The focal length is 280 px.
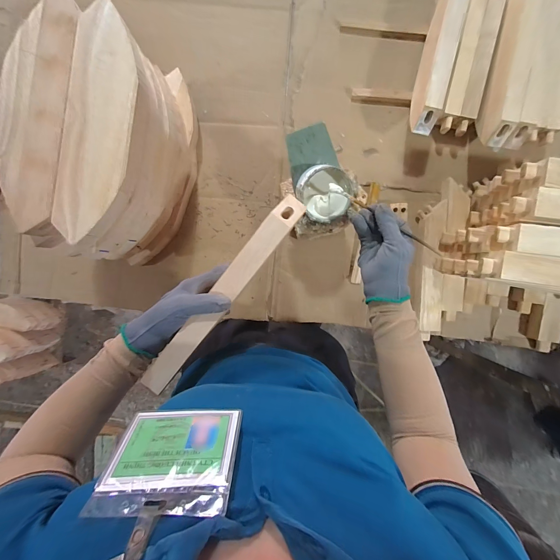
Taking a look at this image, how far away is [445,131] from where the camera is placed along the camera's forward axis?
0.552 metres

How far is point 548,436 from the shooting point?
134.1cm

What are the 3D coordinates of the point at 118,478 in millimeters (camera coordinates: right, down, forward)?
(-122, 150, 211)

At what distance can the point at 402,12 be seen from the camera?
593mm

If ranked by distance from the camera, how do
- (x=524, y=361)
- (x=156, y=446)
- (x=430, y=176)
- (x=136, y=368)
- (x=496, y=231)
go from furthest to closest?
(x=524, y=361)
(x=430, y=176)
(x=496, y=231)
(x=136, y=368)
(x=156, y=446)

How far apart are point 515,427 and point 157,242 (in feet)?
5.922

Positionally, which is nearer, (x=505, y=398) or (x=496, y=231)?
(x=496, y=231)

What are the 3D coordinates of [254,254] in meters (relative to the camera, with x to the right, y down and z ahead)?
(-0.032, -0.031, 0.345)

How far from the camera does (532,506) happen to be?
1410mm

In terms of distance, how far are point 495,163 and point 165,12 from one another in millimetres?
761

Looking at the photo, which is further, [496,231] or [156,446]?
[496,231]

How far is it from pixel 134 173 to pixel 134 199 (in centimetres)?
3.9

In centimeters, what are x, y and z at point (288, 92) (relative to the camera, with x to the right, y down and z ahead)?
(1.8, -41.0, 61.1)

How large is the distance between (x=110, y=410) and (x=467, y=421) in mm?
1636

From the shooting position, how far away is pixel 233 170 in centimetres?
62.1

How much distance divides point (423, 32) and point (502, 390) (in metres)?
1.533

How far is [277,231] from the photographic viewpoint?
0.341m

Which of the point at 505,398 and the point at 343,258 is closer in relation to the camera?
the point at 343,258

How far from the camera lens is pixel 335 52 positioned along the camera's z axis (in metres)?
0.599

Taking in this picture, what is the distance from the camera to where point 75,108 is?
38.5 centimetres

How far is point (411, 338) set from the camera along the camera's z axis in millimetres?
367

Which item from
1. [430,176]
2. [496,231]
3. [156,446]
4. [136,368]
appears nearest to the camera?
[156,446]

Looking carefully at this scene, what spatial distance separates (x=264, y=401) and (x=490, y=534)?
20.4 centimetres
